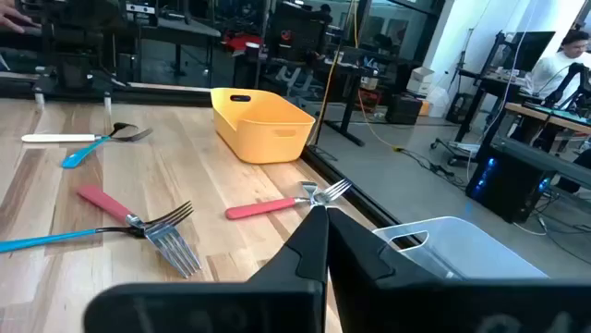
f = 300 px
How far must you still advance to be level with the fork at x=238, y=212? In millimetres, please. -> 233 millimetres.
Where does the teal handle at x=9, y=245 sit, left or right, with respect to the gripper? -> Left.
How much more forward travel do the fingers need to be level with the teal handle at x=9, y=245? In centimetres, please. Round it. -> 13 centimetres.
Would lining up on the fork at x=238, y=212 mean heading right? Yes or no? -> No.
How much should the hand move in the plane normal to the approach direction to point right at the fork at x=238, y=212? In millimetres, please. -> 89 millimetres left, 128 millimetres down.
